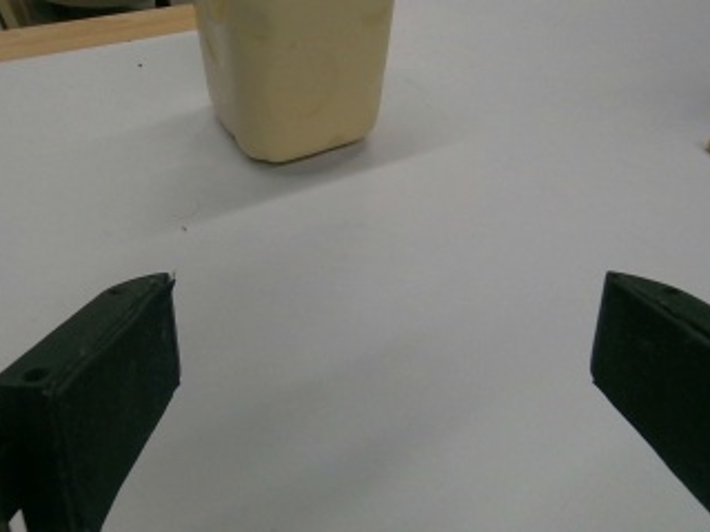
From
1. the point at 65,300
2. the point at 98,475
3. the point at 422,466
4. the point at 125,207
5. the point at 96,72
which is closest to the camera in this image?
the point at 98,475

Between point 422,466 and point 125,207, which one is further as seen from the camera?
point 125,207

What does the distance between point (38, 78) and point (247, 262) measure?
0.213m

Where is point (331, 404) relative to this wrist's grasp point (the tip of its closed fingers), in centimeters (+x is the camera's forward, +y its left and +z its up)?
(6.5, 1.4, -4.4)

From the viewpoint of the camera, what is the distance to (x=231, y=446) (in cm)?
16.5

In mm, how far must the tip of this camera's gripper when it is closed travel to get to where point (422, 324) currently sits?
96

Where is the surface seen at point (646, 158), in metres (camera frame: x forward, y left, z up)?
(0.296, -0.175, 0.065)

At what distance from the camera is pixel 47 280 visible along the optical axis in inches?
7.99

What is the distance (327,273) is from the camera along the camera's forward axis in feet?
0.716

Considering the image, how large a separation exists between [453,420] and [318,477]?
0.054m

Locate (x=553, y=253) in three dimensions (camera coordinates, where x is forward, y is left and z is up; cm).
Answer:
(23.8, -9.6, 0.6)

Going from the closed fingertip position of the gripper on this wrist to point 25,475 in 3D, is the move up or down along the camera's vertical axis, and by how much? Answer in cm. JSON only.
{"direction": "down", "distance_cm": 2.0}

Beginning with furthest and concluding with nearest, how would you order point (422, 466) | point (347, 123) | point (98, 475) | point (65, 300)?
point (347, 123) → point (65, 300) → point (422, 466) → point (98, 475)

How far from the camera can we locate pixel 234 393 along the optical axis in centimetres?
17.8

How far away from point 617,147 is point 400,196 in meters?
0.149

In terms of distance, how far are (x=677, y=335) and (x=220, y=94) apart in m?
0.237

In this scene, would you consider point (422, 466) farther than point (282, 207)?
No

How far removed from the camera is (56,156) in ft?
0.835

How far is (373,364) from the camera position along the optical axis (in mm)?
191

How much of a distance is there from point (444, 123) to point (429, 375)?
0.176 m

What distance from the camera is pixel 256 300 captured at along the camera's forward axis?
206 millimetres

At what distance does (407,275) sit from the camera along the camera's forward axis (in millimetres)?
221

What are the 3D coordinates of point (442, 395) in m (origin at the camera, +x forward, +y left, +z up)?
(0.185, -0.033, -0.050)

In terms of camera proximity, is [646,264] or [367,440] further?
[646,264]

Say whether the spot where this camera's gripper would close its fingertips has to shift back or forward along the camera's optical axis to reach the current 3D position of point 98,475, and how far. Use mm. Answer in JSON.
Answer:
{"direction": "back", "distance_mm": 47}

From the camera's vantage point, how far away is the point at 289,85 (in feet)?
0.732

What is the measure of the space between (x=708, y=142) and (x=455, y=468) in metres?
0.274
